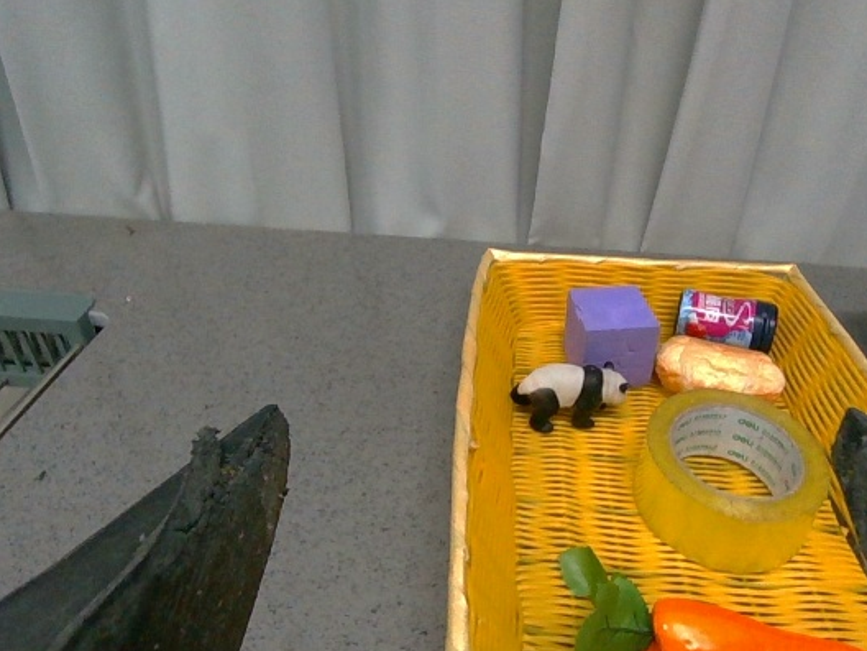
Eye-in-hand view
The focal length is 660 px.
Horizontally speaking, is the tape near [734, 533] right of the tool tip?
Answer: Yes
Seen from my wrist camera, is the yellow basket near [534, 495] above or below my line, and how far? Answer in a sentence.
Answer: Aligning the fingers with the yellow basket near [534, 495], as seen in the wrist camera, takes a vertical move of 25.5 centimetres down.
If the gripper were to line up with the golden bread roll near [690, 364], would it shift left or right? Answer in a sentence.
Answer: With respect to the fingers, the golden bread roll near [690, 364] is located on the right.
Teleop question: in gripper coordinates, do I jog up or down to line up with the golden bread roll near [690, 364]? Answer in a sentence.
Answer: In the gripper's own frame, the vertical direction toward the golden bread roll near [690, 364] is down.
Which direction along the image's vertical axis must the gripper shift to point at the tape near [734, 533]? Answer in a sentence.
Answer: To be aimed dead at the tape near [734, 533], I should move in my camera view down.
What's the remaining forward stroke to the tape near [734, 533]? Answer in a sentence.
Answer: The along-axis distance from the fingertips to the tape near [734, 533] works out to 17.9 centimetres.
